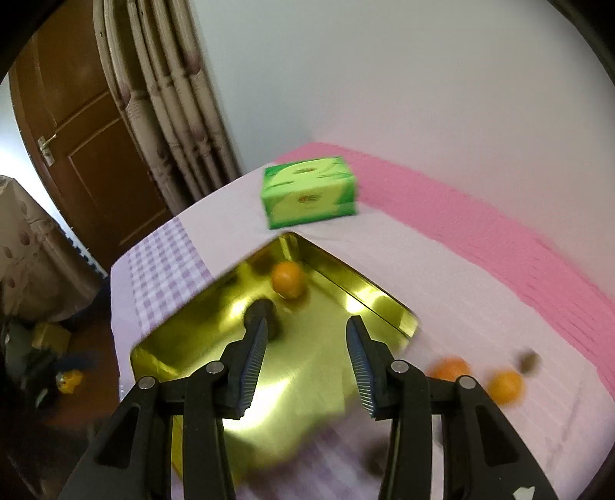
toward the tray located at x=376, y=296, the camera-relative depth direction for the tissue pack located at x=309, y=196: closer
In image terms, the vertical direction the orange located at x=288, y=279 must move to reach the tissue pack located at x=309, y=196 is up.
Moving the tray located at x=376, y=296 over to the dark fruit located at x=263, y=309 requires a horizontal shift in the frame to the left.
